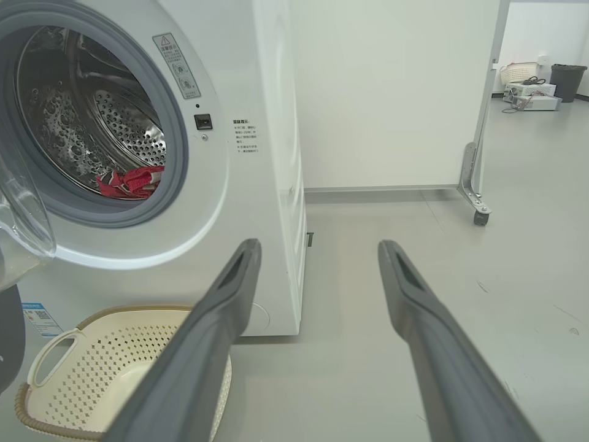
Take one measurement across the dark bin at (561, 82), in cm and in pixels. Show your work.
Physical size ≈ 30.3 cm
Opposite edges: (550, 81), (579, 84)
Size in pixels = √((579 - 550)² + (84 - 81)²) = 29 px
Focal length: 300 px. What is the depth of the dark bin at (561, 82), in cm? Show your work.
Distance = focal length · physical size / size in pixels = 300 · 30.3 / 29 = 313.4 cm
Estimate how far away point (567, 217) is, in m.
1.04
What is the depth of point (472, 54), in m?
0.91
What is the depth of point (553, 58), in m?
3.26
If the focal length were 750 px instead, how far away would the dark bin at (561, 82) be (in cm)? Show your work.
Distance = focal length · physical size / size in pixels = 750 · 30.3 / 29 = 783.6 cm
